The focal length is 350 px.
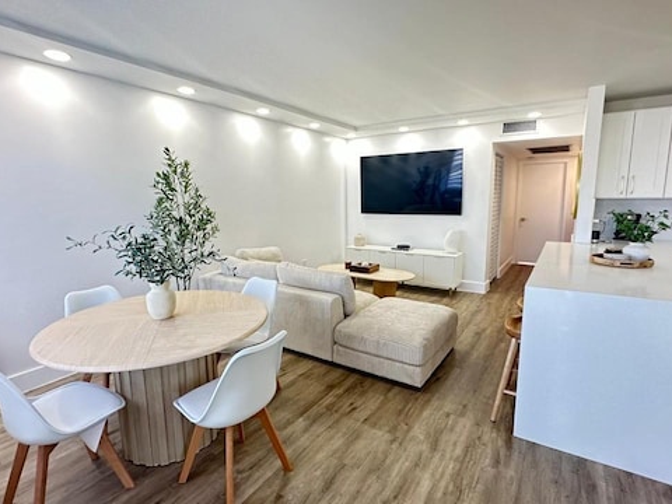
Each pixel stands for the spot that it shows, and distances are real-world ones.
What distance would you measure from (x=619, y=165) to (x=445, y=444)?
11.8 ft

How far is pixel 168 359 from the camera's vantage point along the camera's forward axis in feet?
5.12

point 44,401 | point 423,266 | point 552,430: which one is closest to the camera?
point 44,401

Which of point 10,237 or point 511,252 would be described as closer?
point 10,237

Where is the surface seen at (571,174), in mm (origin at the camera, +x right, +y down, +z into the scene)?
(4457, -1470, 6665)

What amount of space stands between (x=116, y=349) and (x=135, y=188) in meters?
2.28

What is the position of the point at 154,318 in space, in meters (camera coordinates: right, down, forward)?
(-1.06, 0.39, 2.05)

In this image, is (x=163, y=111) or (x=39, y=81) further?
(x=163, y=111)

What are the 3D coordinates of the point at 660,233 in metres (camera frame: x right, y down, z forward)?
(3.63, -0.21, 3.96)

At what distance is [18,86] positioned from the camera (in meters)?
2.67

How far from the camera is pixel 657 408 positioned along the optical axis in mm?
1845

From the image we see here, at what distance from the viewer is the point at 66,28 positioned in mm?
2397

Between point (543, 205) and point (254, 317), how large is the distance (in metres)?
6.93

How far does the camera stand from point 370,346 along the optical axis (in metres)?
2.85

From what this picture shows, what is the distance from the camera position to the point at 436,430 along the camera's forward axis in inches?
89.8

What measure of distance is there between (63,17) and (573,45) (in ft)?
11.7

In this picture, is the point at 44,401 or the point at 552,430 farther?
the point at 552,430

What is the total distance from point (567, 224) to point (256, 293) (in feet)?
21.6

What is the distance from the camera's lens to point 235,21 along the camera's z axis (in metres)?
2.31

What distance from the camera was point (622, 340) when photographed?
74.1 inches

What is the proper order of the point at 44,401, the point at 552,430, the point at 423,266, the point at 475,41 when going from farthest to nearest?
the point at 423,266, the point at 475,41, the point at 552,430, the point at 44,401

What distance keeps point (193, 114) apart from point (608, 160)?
4592 mm

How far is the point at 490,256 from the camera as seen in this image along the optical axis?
560cm
